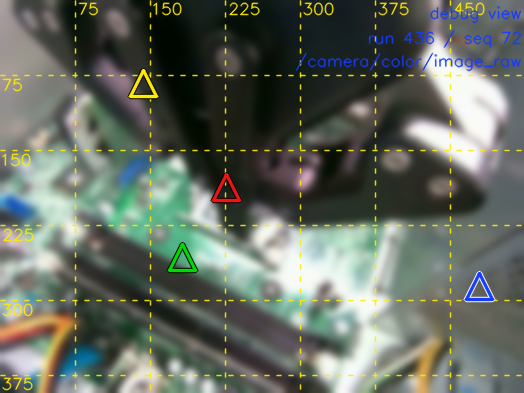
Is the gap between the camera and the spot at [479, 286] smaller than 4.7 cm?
Nope

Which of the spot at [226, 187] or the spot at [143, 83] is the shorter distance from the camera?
spot at [143, 83]

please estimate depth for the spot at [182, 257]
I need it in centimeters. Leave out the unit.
19.2

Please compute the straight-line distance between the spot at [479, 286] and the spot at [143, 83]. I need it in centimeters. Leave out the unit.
13.0

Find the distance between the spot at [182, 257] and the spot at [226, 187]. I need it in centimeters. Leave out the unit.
8.9

